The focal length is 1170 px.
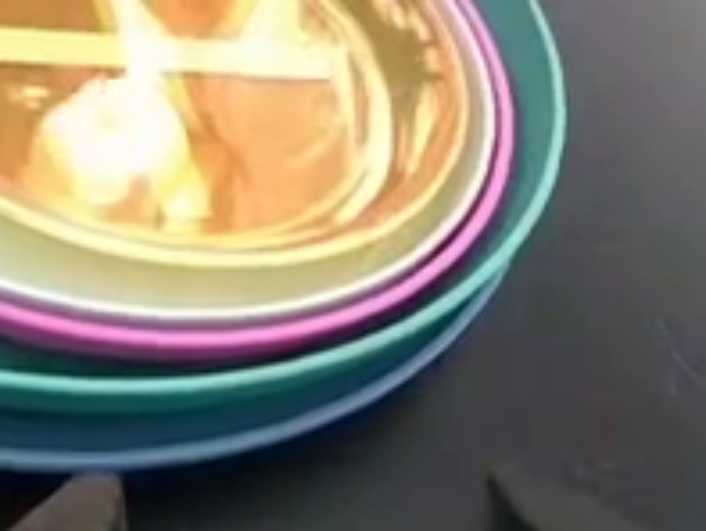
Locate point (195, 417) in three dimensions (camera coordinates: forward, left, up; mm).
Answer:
(215, 30, -28)

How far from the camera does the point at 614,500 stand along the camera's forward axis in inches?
10.44

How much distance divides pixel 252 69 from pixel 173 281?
7.8 centimetres

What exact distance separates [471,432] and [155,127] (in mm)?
97

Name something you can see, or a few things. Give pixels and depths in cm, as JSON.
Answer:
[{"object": "translucent orange dish", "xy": [112, 48], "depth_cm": 27.1}]

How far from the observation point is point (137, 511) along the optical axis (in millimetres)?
224

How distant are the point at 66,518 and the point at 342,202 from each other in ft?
0.537

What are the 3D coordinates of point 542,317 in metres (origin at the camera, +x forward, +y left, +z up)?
(0.298, -0.046, -0.013)

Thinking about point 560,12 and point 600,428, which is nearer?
point 600,428

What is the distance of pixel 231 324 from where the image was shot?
0.214 meters

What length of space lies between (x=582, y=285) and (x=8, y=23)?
15.7 cm

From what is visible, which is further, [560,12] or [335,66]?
[560,12]

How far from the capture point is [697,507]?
272 mm

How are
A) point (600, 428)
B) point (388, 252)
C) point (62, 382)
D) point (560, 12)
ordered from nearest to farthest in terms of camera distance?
1. point (62, 382)
2. point (388, 252)
3. point (600, 428)
4. point (560, 12)

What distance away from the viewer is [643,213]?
0.339 metres

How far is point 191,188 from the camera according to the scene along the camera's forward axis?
0.247m

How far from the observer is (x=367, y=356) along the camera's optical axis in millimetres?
224

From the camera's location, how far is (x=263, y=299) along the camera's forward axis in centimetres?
22.2
